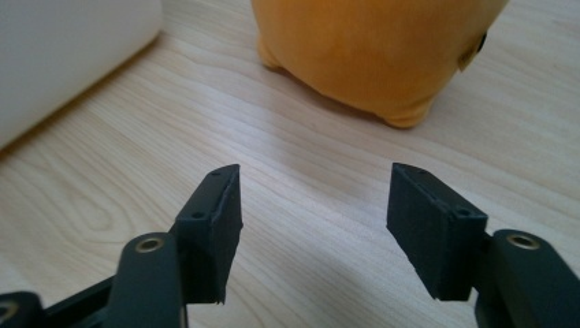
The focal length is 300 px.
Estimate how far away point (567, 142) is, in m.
0.167
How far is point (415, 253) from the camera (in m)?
0.083
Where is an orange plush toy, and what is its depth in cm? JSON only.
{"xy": [378, 51], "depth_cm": 12.8}
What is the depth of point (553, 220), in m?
0.143
